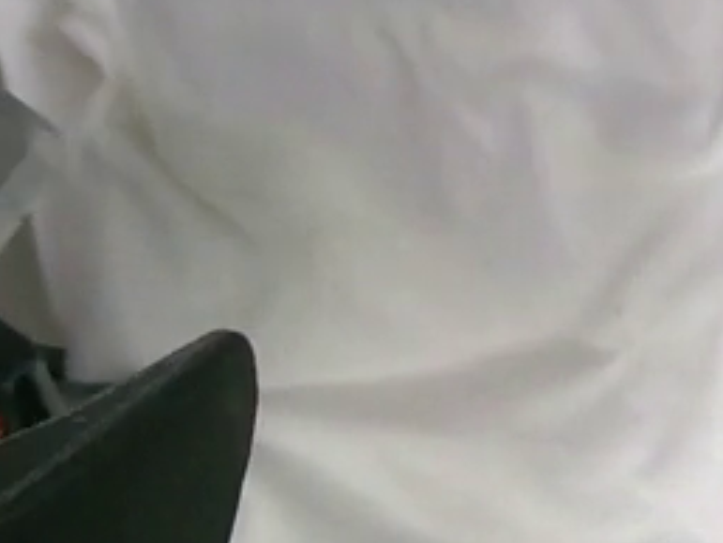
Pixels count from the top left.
the white t-shirt at (493, 358) distance from lens: 30.6 cm
the spot at (350, 189) observed depth: 31.4 cm
camera range to the spot at (212, 74): 30.0 cm
